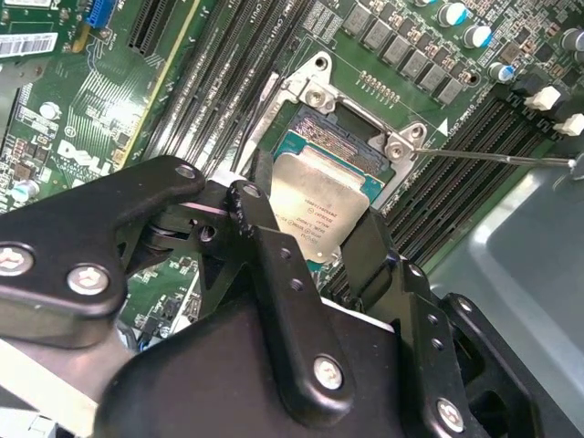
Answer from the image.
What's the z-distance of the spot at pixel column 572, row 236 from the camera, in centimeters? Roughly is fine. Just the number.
15

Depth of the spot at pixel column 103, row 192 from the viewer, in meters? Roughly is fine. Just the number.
0.08

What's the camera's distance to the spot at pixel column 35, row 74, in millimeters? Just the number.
132

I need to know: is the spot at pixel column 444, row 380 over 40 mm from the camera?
Yes.

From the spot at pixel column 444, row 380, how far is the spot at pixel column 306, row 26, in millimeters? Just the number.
140

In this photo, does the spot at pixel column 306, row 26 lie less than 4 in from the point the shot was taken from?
No.

